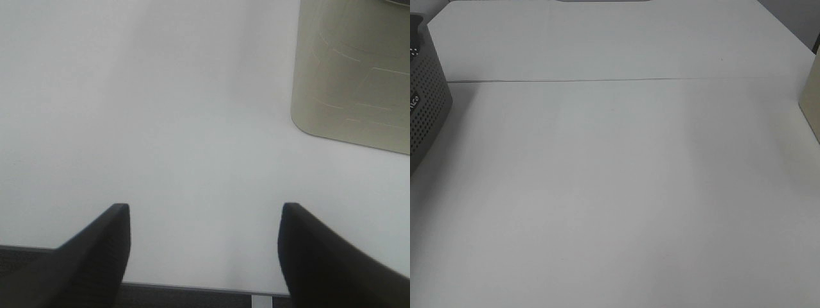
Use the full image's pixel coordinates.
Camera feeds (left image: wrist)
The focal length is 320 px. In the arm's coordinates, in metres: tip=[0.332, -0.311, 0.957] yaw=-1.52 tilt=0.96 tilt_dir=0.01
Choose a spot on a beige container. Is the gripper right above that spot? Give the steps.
Beige container: pixel (352, 71)
Going straight down, the gripper lands at: (184, 305)
Error right in the picture ~ 0.138 m
Error up in the picture ~ 0.170 m
Picture right, in the arm's axes = (cos(yaw), sin(yaw)) = (cos(-1.52), sin(-1.52)) = (0.051, -0.999)
Picture up, in the arm's axes = (-sin(yaw), cos(yaw)) = (0.999, 0.051)
Move = error right * picture right + error up * picture up = 0.138 * (0.051, -0.999) + 0.170 * (0.999, 0.051) = (0.177, -0.129) m
Target = tip + move = (0.332, -0.311) + (0.177, -0.129) = (0.509, -0.440) m
Distance to move = sqrt(0.177**2 + (-0.129)**2) = 0.219 m
Lined up (within 0.02 m)? 0.219 >= 0.02, so no
